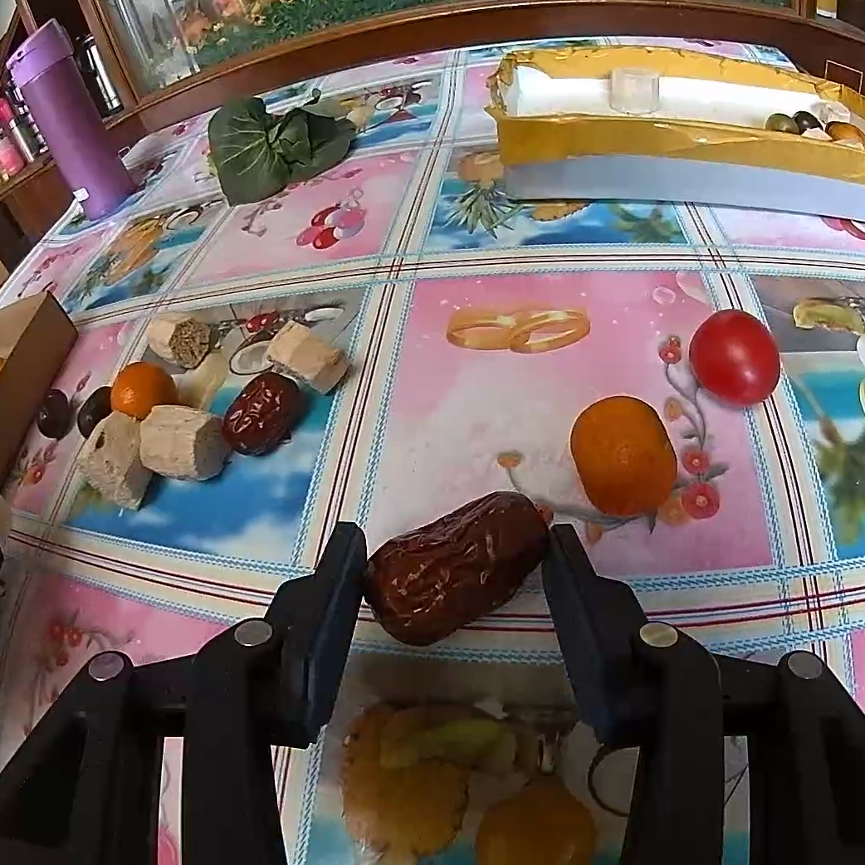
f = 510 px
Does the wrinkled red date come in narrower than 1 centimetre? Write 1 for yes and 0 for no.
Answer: 0
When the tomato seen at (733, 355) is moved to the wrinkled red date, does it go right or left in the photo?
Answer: left
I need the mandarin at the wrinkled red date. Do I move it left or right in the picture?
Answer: left
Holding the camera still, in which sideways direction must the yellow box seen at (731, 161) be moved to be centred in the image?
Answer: left
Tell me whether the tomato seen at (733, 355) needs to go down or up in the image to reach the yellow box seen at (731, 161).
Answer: up
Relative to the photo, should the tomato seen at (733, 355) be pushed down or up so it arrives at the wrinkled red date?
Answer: down
